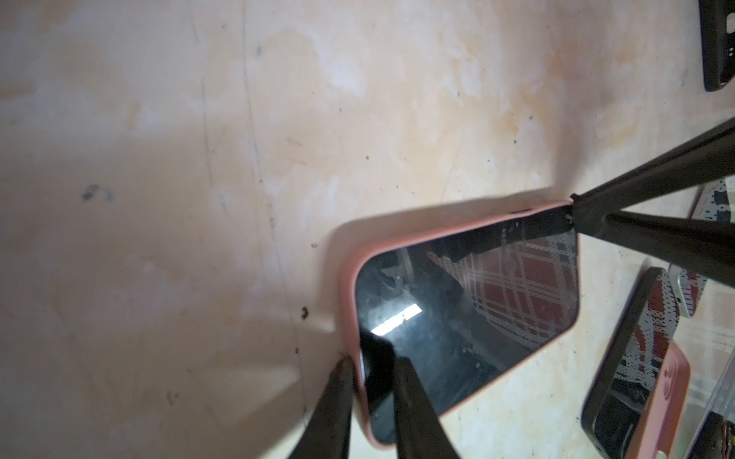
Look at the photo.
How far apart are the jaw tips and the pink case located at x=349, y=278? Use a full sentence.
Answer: The gap between the jaw tips and the pink case located at x=349, y=278 is about 36 millimeters.
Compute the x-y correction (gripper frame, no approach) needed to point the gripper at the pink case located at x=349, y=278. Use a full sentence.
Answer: To line the gripper up with the pink case located at x=349, y=278 in its own frame, it should move 7 millimeters left and 34 millimeters up.
